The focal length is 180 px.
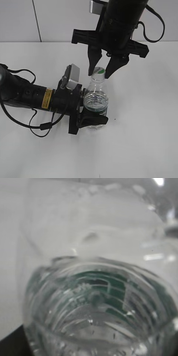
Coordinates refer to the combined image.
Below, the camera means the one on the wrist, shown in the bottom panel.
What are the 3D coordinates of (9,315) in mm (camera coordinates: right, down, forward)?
(-74, 45, 174)

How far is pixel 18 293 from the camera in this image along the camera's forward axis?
0.195 metres

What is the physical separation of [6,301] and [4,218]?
18.9 cm

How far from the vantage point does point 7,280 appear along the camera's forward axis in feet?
0.679

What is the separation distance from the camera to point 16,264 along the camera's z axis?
0.757ft

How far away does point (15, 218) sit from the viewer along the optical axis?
12.59 inches

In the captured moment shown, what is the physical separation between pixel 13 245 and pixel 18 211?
119 mm

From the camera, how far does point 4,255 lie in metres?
0.241

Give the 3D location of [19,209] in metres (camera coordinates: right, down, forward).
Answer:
(-0.133, -0.110, 0.352)

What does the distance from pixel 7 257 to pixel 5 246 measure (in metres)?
0.025

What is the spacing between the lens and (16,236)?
278 millimetres

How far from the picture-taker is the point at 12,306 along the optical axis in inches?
7.15

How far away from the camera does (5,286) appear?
20.0 centimetres
